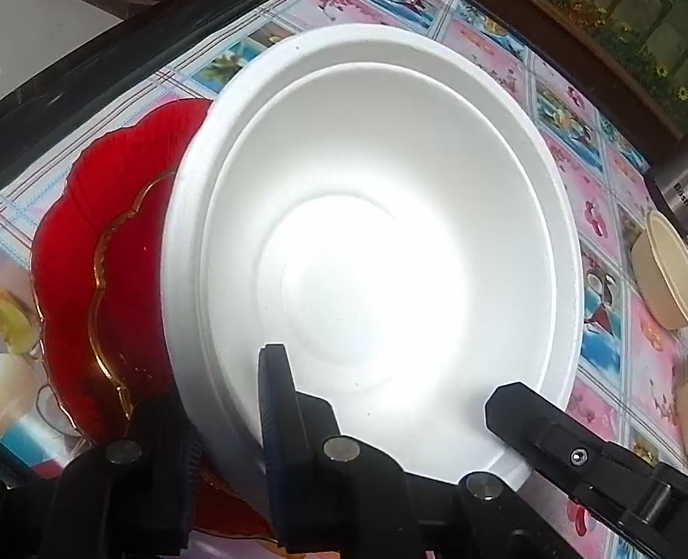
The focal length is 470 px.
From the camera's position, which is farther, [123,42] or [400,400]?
[123,42]

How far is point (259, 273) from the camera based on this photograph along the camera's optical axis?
149 millimetres

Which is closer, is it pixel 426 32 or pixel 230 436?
pixel 230 436

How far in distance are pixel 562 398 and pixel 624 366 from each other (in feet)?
0.894

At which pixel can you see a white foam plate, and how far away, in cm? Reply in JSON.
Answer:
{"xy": [375, 227], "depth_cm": 17.2}

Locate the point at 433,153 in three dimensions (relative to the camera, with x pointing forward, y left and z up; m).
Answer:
(0.167, -0.034, 0.045)

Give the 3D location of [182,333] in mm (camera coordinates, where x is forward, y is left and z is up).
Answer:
(96, 34, -12)

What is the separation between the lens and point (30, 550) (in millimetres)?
59

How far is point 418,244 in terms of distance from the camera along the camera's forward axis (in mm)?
178

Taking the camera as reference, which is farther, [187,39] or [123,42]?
[187,39]

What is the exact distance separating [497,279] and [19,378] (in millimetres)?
191

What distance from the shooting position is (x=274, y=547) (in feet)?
0.553

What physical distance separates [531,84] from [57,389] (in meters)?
0.632

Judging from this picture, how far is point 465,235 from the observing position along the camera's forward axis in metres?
0.179

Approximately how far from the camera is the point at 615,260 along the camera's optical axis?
433 mm

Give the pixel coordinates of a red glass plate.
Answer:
[93, 273]

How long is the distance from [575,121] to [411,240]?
54.4cm

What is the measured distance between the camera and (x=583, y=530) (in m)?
0.253

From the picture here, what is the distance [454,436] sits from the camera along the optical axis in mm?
159
